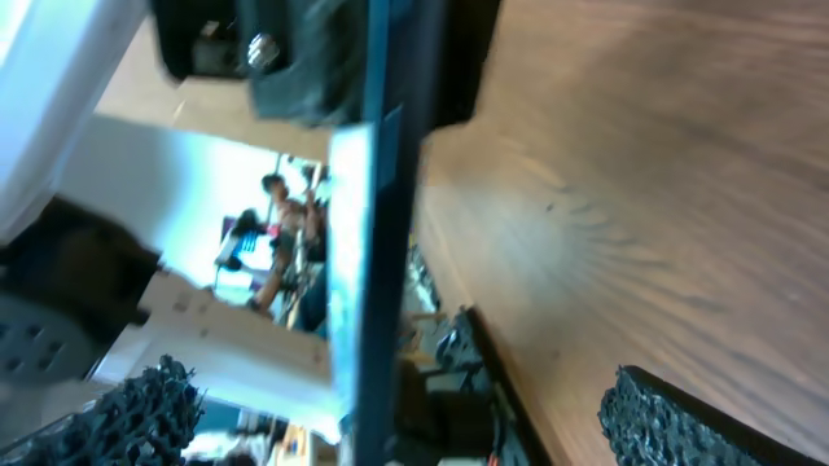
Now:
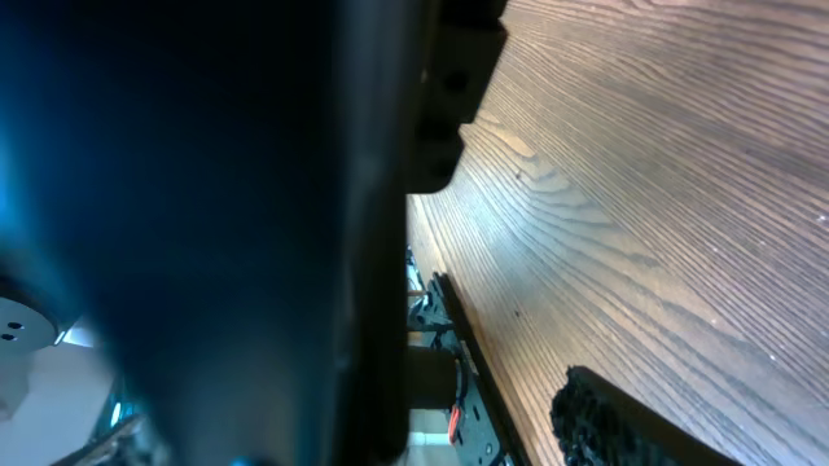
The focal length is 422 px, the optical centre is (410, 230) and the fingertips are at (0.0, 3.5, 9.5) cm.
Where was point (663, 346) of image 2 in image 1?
[736, 402]
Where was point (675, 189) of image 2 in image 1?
[739, 229]
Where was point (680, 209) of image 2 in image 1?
[748, 250]
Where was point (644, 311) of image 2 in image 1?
[709, 361]
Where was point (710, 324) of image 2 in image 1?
[794, 381]
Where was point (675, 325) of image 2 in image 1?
[749, 379]
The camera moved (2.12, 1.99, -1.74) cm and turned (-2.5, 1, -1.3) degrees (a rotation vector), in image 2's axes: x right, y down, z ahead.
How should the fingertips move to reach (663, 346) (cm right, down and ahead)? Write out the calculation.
In image 1: (736, 402)
Lens distortion: small
With the camera's turn undone = (736, 402) rotated by (2.5, -1, 1.3) degrees = (715, 386)
Shift in x = 715 − 663 = 52 px
Pixels from centre = 715 − 410 = 305 px
Depth = (focal length × move right − pixels from centre × move ahead) / shift = (422 × 2.12 − 305 × (-1.74)) / 52 = (894.64 − (-530.7)) / 52 = 1425.34 / 52 = 27.4 cm
Right of the camera ≈ 16.6 cm
Down from the camera ≈ 7.6 cm
From the fingertips = (right, down, depth) − fingertips = (16.6, 7.6, 27.4) − (0.0, 3.5, 9.5) = (16.6, 4.1, 17.9) cm
Would closing now pinch that exact spot? no
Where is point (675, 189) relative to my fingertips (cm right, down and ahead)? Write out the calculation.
In image 1: (739, 229)
Lens distortion: small
With the camera's turn undone = (739, 229) rotated by (2.5, -1, 1.3) degrees = (728, 218)
Shift in x = 728 − 675 = 53 px
Pixels from centre = 728 − 410 = 318 px
Depth = (focal length × move right − pixels from centre × move ahead) / shift = (422 × 2.12 − 318 × (-1.74)) / 53 = (894.64 − (-553.32)) / 53 = 1447.96 / 53 = 27.3 cm
Right of the camera ≈ 17.3 cm
Down from the camera ≈ -2.7 cm
From the fingertips = (right, down, depth) − fingertips = (17.3, -2.7, 27.3) − (0.0, 3.5, 9.5) = (17.3, -6.2, 17.8) cm
Would closing now pinch that exact spot? no
